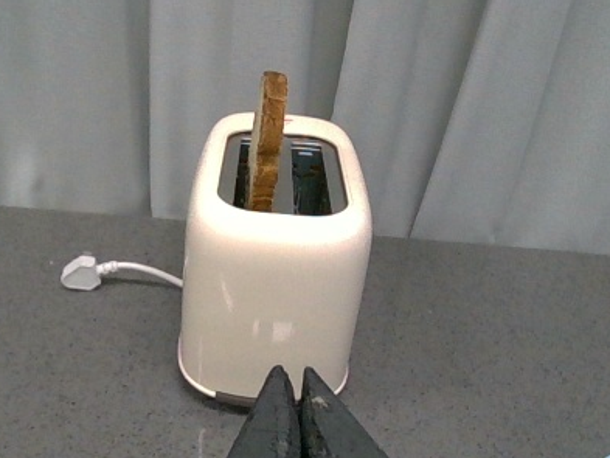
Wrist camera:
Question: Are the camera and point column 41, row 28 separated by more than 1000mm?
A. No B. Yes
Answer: A.

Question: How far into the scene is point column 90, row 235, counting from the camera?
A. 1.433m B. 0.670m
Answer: B.

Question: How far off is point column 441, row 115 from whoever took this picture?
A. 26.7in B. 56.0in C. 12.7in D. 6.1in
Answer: A.

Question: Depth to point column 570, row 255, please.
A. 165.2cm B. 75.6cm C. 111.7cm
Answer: B.

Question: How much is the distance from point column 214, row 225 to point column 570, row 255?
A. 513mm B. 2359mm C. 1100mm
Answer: A.

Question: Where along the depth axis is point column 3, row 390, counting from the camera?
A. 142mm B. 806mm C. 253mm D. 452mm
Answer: D.

